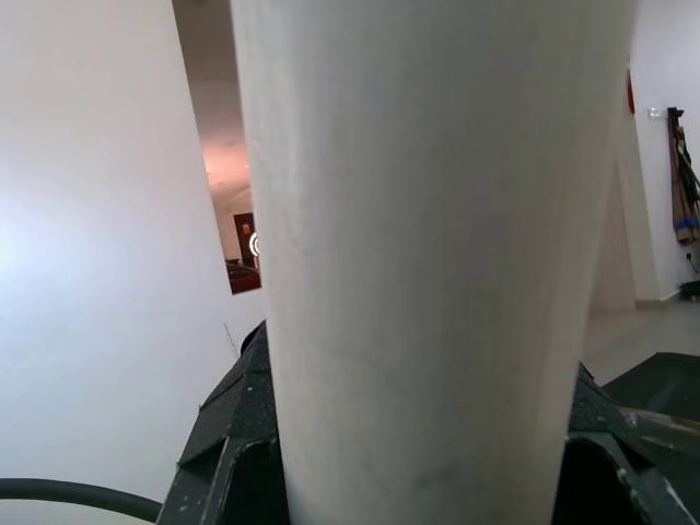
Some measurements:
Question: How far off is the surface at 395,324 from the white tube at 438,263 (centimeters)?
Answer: 0.9 cm

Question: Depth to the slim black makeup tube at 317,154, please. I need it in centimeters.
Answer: not in frame

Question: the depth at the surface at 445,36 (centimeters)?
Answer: 4.1 cm

